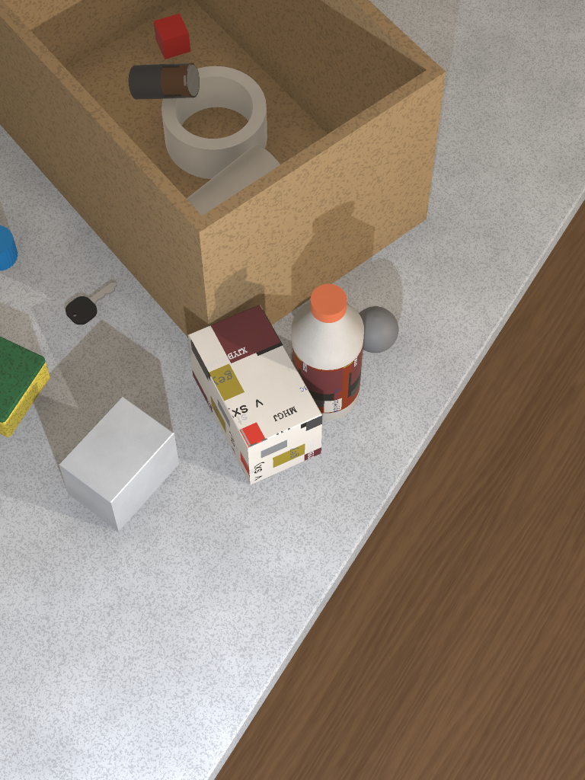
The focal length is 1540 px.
Tell me how far into the scene the bottle at pixel column 329, row 350 sits, measured from the camera. Reply in plain English.
Answer:
It's 1.29 metres away.
Tell me how far into the scene the ball at pixel column 378, row 329 sits, measured from the camera. Reply in plain English.
Answer:
It's 1.39 metres away.
Tell me how far into the scene the box at pixel column 119, row 463 sits, measured from the camera. Reply in plain English.
Answer:
It's 1.30 metres away.
